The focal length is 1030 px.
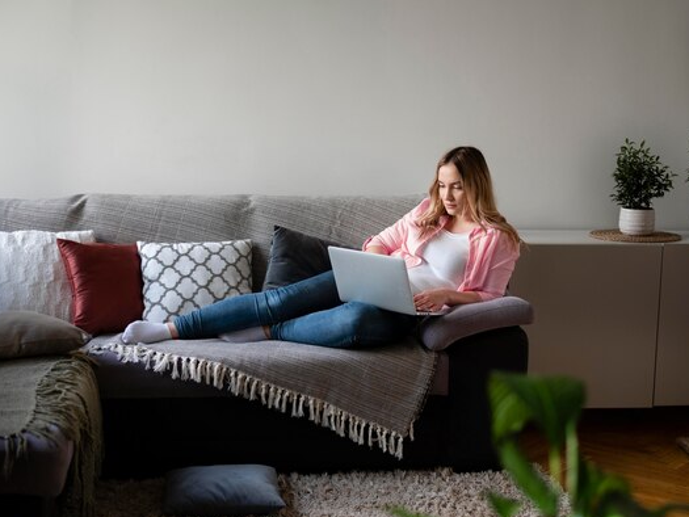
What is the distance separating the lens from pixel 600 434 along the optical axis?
384 centimetres

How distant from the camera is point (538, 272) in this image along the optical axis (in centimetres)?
378

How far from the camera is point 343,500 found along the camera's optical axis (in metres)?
2.99

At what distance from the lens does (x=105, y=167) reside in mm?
3971

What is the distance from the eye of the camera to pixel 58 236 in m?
3.54

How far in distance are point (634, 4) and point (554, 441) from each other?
11.4 ft

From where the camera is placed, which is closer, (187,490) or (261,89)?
(187,490)

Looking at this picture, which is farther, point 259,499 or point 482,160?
point 482,160

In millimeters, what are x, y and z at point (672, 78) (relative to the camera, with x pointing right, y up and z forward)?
(1337, 736, 4187)

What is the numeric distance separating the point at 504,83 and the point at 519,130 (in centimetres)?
20

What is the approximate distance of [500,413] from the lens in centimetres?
114

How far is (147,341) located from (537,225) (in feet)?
5.78

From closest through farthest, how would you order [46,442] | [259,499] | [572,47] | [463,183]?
[46,442]
[259,499]
[463,183]
[572,47]

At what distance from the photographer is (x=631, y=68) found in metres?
4.16

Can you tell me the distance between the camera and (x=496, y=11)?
4.07 metres

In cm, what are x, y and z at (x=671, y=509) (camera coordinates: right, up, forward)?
(34, -26, 107)

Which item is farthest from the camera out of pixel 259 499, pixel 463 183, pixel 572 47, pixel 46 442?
pixel 572 47

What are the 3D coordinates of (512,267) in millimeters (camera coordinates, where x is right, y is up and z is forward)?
(557, -28, 3411)

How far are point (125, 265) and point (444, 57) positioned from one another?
1508 mm

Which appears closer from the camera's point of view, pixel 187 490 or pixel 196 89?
pixel 187 490

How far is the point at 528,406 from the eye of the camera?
3.38 feet

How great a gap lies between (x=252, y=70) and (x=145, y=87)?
414 millimetres

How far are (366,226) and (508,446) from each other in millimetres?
2673
